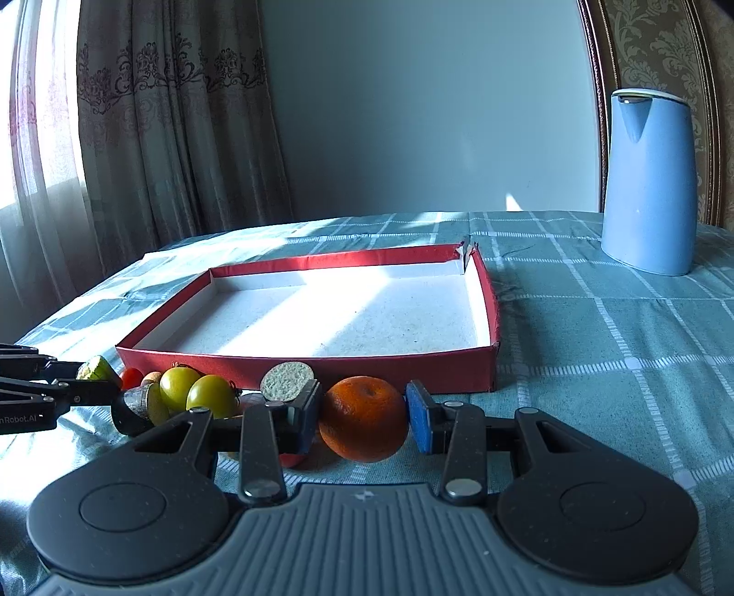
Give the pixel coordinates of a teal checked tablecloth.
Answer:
(597,330)

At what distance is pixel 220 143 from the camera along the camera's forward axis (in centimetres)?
114.4

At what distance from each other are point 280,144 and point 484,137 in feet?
2.768

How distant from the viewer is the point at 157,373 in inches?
9.25

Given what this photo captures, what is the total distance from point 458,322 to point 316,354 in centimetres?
11.9

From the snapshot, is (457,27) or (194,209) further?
(194,209)

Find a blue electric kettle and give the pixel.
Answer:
(649,184)

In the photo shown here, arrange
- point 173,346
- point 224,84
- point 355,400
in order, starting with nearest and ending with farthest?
point 355,400 < point 173,346 < point 224,84

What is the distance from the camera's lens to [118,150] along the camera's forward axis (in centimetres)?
80.5

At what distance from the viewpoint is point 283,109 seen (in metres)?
1.237

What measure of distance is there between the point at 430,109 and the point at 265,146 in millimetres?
716

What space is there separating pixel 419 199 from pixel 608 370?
1045 millimetres

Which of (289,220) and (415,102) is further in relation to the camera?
(289,220)

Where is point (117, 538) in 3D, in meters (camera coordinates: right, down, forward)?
(-0.040, 0.037, 0.035)

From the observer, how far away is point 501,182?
0.976 metres

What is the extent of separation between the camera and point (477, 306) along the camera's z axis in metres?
0.283

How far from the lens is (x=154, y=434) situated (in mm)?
71

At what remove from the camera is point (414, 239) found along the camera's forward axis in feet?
1.635

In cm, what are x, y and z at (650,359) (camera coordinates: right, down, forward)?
(21.4, 4.0, 18.7)
